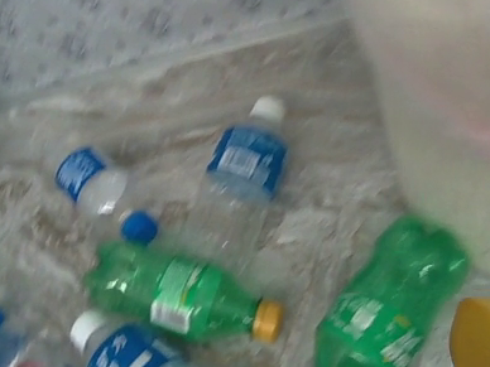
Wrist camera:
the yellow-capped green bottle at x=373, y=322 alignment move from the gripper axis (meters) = right: 0.107 and down: 0.165
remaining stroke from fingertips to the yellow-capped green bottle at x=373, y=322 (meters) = 0.162
